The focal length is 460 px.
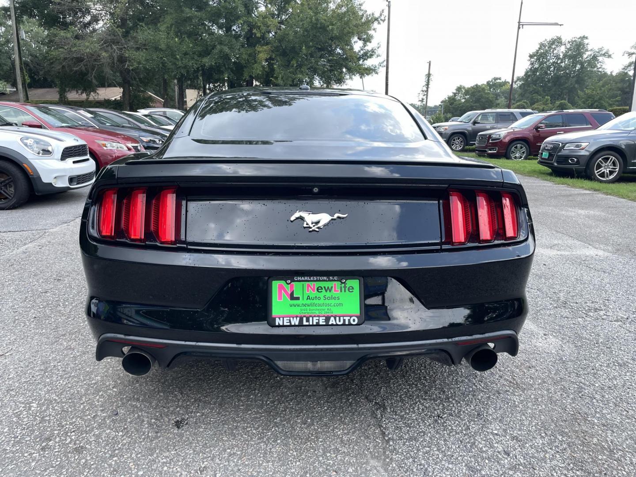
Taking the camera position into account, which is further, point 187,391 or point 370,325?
point 187,391

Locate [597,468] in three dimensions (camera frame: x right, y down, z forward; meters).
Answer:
(1.13, 0.93, 1.88)

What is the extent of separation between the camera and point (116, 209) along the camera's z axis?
196cm

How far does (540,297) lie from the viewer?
3.81 m

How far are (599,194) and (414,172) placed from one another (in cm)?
900

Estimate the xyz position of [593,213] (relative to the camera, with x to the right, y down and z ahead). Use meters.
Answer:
(4.36, -0.40, 7.35)

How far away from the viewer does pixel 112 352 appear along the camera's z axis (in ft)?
6.53

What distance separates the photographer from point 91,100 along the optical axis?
167 ft

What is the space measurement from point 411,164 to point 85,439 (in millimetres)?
1833

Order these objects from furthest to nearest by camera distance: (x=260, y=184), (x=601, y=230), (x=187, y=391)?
(x=601, y=230) → (x=187, y=391) → (x=260, y=184)

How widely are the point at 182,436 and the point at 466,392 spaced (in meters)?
1.44

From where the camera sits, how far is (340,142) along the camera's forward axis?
2381mm

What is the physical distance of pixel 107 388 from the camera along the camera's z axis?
95.3 inches

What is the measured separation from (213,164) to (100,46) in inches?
1273

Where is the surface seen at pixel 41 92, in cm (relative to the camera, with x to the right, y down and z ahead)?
(-3447, -1813, 5781)

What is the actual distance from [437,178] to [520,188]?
441 mm

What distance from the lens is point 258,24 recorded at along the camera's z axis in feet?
93.1

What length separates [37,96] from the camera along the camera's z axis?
5647 centimetres

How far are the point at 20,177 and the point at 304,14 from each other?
24456 millimetres

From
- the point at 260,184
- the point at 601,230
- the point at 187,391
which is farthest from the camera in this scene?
the point at 601,230

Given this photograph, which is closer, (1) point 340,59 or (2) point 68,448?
(2) point 68,448

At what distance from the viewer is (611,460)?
1.93m

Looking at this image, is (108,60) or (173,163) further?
(108,60)
